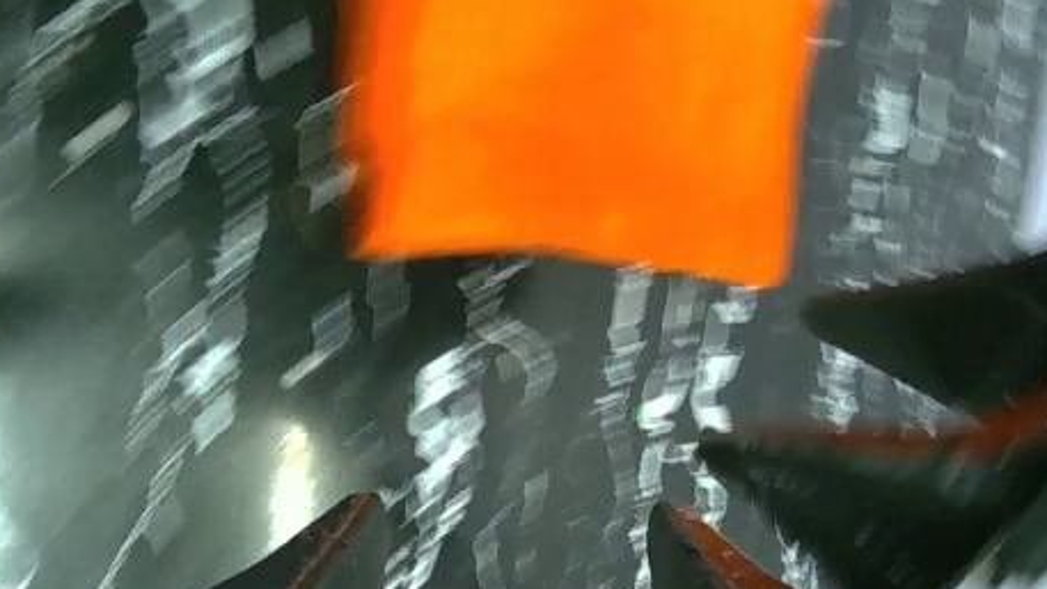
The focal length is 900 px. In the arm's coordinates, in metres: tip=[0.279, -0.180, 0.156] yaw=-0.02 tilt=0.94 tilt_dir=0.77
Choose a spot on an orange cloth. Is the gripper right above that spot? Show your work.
Orange cloth: at (578, 24)
Where the gripper would land: (156, 371)
Gap right in the image ≈ 0.145 m
Gap up in the image ≈ 0.106 m
Image right, in the arm's axes = (cos(yaw), sin(yaw)) = (cos(-0.02), sin(-0.02)) = (1.000, -0.020)
Image up, in the arm's axes = (-sin(yaw), cos(yaw)) = (0.020, 1.000)
Move = gap right × image right + gap up × image up = 0.145 × (1.000, -0.020) + 0.106 × (0.020, 1.000) = (0.147, 0.103) m
New position = tip + move = (0.279, -0.180) + (0.147, 0.103) = (0.426, -0.077) m
Length of the move = √(0.147² + 0.103²) = 0.179 m
Lined up (within 0.02 m)? 0.179 ≥ 0.02, so no
